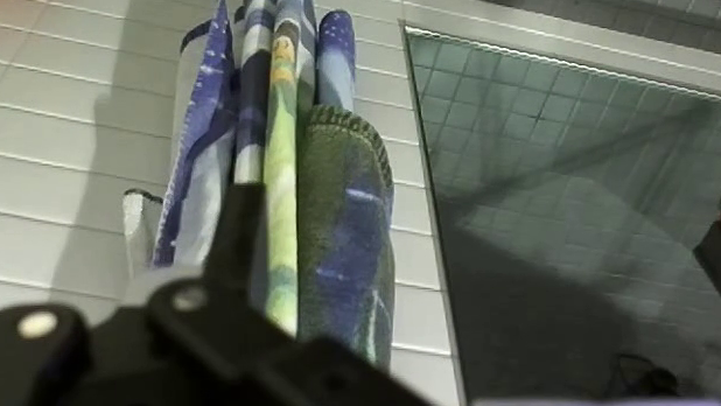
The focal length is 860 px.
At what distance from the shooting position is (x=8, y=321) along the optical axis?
0.107 meters

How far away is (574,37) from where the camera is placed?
1374 millimetres

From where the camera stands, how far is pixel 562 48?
133.6 centimetres

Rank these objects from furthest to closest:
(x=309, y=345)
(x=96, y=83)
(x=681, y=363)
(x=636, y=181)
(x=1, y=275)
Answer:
1. (x=681, y=363)
2. (x=636, y=181)
3. (x=96, y=83)
4. (x=1, y=275)
5. (x=309, y=345)

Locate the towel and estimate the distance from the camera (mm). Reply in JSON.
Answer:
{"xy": [341, 235], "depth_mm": 583}

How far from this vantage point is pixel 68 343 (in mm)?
105

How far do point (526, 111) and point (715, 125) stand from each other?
317 millimetres

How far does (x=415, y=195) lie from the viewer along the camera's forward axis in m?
0.912

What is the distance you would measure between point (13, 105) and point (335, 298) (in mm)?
467

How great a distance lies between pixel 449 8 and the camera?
1.345 metres

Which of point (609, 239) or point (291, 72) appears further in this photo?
point (609, 239)

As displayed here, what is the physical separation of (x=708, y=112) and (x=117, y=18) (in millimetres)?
954

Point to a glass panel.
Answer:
(527, 223)

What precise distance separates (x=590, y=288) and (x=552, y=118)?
0.470 metres

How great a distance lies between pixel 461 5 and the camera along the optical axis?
4.474ft

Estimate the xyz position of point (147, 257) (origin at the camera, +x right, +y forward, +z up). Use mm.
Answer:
(-165, 664, -41)

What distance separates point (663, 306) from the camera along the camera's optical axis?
1876mm

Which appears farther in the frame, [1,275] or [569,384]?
[569,384]

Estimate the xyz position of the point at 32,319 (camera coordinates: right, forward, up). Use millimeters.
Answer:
(-41, 107, -14)
